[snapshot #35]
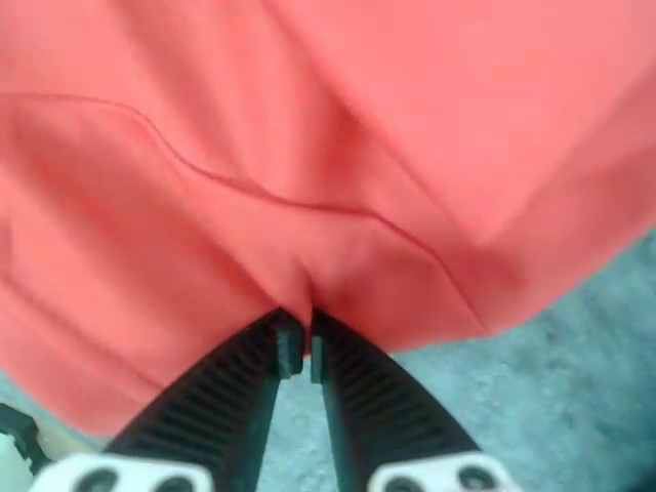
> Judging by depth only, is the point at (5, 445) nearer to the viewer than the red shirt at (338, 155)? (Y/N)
N
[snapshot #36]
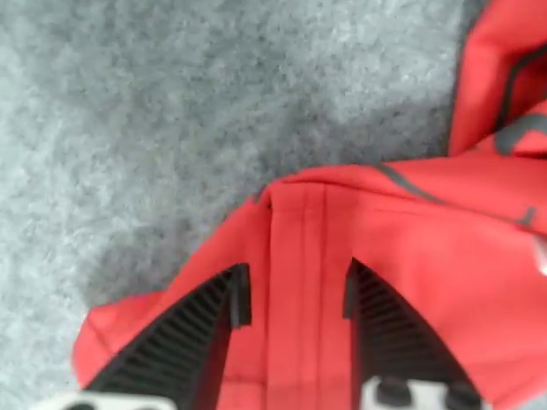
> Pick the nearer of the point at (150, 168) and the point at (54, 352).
the point at (150, 168)
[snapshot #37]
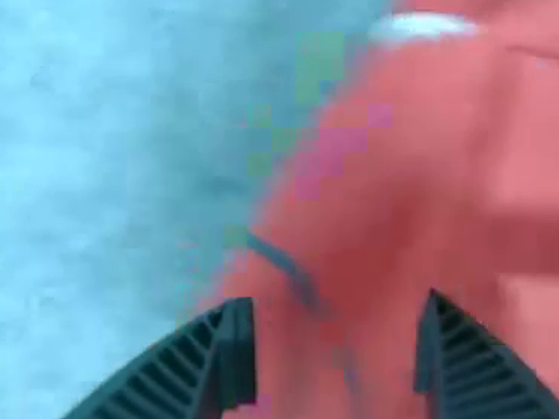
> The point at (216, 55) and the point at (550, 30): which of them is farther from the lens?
the point at (216, 55)
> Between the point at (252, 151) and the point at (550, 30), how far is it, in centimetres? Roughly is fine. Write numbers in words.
eight centimetres
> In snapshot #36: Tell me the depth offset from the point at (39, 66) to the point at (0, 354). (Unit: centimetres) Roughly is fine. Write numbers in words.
four centimetres
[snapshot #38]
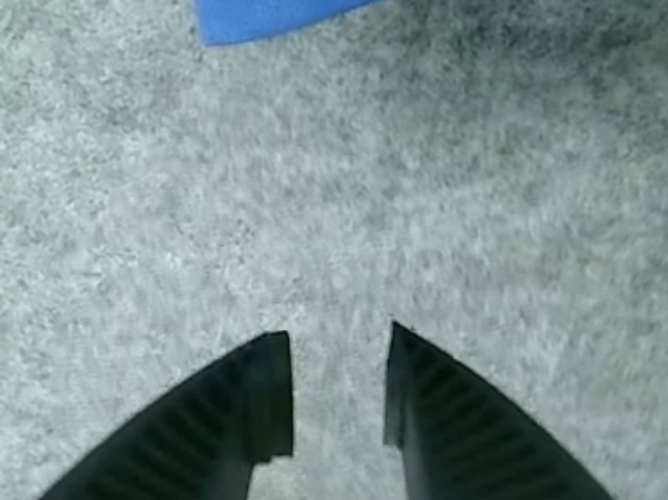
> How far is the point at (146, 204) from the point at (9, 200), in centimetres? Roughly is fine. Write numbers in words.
three centimetres
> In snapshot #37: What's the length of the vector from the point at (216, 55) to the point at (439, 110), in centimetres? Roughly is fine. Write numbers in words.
seven centimetres
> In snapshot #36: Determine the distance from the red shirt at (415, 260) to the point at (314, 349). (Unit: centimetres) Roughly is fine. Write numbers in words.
five centimetres
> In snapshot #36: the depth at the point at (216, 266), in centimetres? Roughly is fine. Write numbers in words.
thirteen centimetres
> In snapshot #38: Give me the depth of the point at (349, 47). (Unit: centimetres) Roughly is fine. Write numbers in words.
eighteen centimetres
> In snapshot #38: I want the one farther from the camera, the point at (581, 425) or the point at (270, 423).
the point at (581, 425)
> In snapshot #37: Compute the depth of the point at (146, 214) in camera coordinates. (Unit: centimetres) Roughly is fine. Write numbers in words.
nineteen centimetres
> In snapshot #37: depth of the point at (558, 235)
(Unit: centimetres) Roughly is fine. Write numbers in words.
sixteen centimetres
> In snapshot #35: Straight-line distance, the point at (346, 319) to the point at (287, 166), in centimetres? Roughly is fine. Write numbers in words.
four centimetres
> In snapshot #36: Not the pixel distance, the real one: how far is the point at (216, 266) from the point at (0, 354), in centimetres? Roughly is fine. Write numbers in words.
eleven centimetres
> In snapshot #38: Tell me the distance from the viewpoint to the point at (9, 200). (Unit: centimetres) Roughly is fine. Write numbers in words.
nineteen centimetres
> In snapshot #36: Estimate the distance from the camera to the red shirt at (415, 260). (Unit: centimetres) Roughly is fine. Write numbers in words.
thirteen centimetres
